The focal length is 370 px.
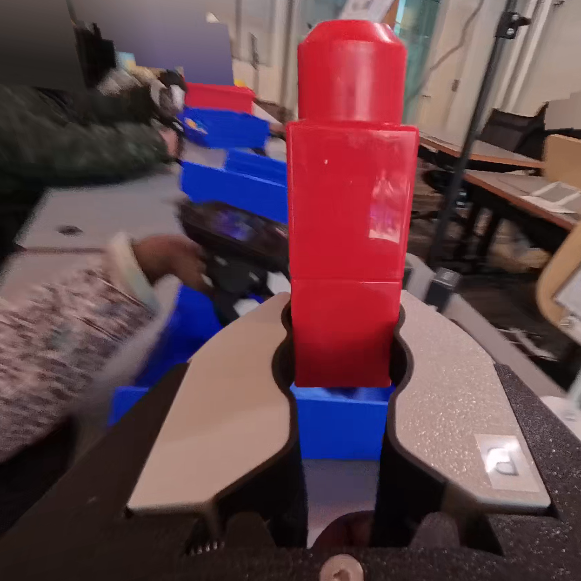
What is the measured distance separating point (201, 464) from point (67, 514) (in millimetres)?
21

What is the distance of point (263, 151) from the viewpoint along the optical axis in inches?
63.22

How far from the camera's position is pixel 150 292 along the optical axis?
0.40 m

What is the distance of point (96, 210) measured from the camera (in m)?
0.86

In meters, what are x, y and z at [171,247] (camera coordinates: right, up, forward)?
(-0.110, 0.039, 0.397)

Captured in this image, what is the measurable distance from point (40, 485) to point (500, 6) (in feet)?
21.84

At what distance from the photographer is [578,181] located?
1622mm

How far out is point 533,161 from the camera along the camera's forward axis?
2332 millimetres

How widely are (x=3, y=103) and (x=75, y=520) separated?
3.412 ft

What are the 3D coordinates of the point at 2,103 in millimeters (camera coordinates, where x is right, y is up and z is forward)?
(-550, 360, 875)

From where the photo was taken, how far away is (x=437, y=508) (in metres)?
0.06

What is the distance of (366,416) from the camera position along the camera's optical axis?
1.098 feet

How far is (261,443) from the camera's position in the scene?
7.2 centimetres

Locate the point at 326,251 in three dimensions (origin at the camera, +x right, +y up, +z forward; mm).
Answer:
(11, 10, 101)

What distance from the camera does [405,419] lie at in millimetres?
73
